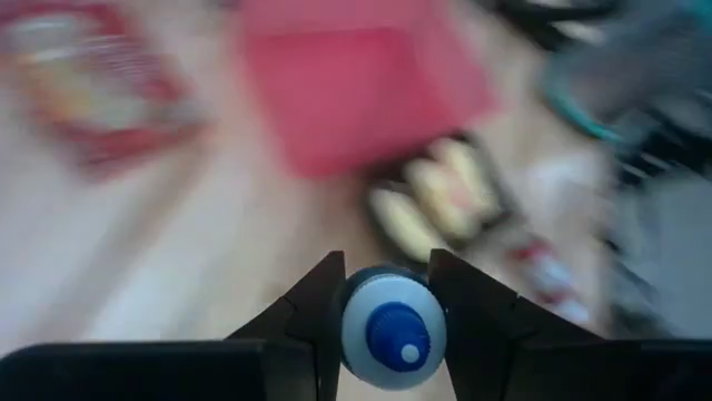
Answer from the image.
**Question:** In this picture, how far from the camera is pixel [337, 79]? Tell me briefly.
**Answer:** It's about 41.3 cm away.

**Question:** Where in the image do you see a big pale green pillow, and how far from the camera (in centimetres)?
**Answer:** I can't see the big pale green pillow here.

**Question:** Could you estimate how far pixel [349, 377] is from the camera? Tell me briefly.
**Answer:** Depth: 30.9 cm.

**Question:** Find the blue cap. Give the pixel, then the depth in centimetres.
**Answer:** [392, 330], 7.8 cm

